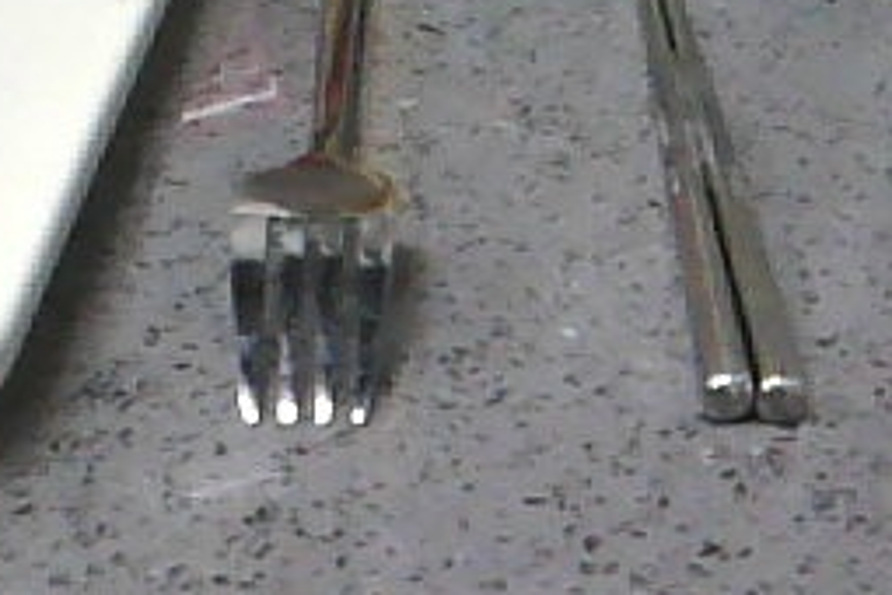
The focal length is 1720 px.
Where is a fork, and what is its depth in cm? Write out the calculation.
Pixel: (309, 218)
Endpoints: (250, 176), (386, 176)
Span in the image = 386 - 250 = 136 px
Physical span ≈ 2.0 cm
Depth = focal length · physical span / span in the image = 1720 · 2.0 / 136 = 25.3 cm
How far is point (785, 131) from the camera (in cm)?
31.2
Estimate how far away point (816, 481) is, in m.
0.228
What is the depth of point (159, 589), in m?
0.203
